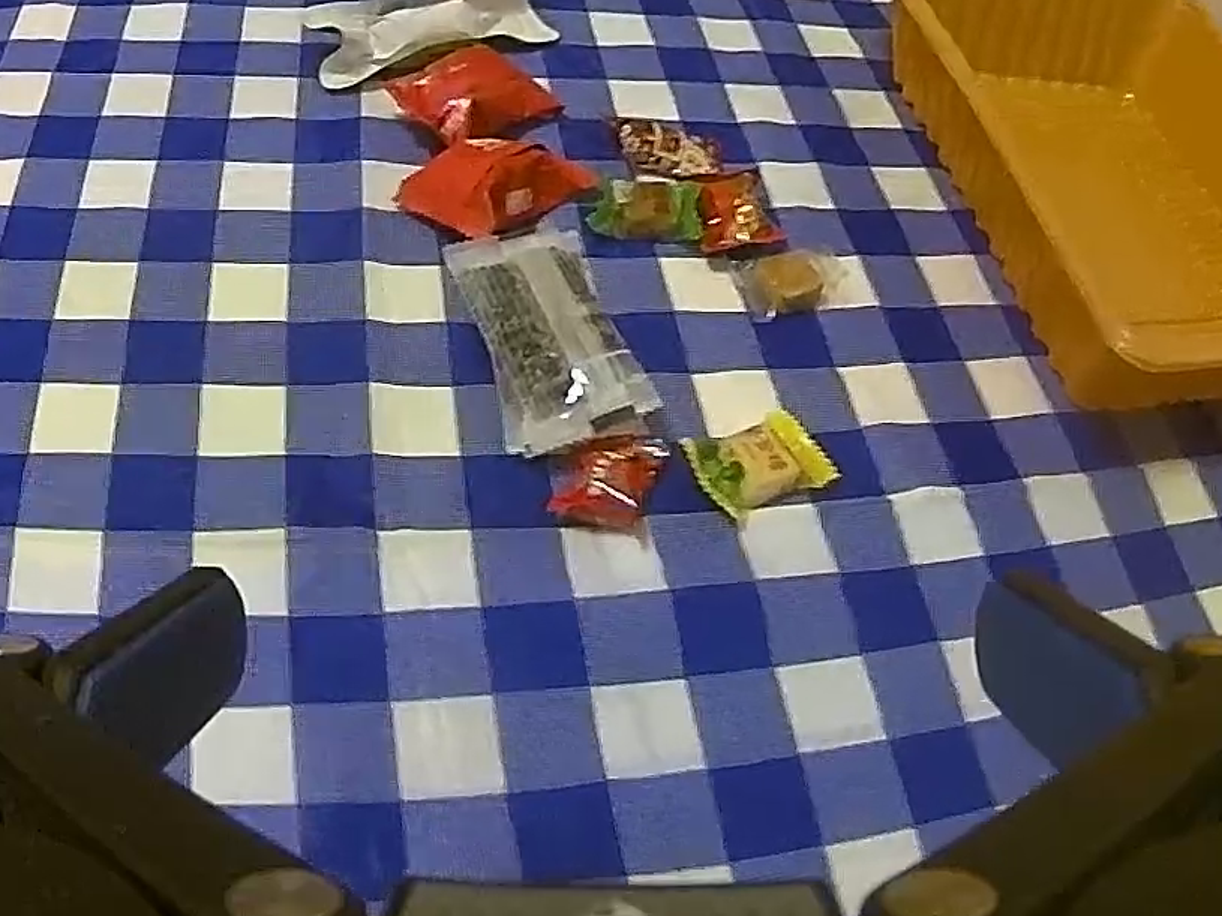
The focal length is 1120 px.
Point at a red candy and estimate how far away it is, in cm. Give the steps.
Position in the image: (605, 478)
Endpoints: (558, 465), (650, 491)
Size in pixels = √((650 - 558)² + (491 - 465)²) = 96 px
Physical size ≈ 3.0 cm
Distance = focal length · physical size / size in pixels = 1120 · 3.0 / 96 = 35.0 cm
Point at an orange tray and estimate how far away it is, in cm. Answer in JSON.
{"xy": [1186, 248], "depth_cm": 48.3}
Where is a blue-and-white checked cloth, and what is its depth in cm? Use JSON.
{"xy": [5, 282], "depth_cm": 35.3}
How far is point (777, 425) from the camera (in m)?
0.36
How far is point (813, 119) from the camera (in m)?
0.50
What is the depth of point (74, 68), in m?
0.44
